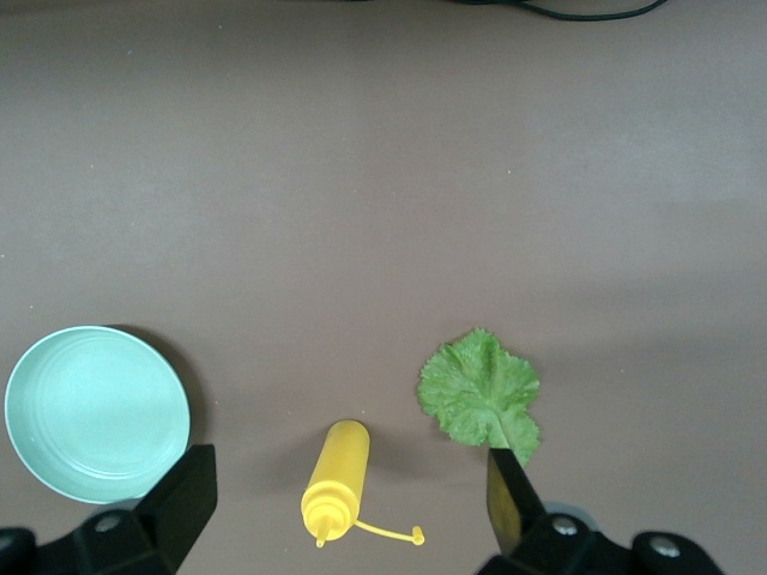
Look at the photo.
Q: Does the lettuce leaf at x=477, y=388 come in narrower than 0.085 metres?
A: No.
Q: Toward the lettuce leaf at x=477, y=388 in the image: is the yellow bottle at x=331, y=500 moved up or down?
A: Up.
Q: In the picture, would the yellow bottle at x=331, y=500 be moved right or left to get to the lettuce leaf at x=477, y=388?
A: Right.
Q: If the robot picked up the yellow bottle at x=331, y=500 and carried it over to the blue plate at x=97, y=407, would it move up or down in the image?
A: Up.
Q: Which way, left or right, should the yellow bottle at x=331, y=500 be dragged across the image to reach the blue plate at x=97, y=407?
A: Left.
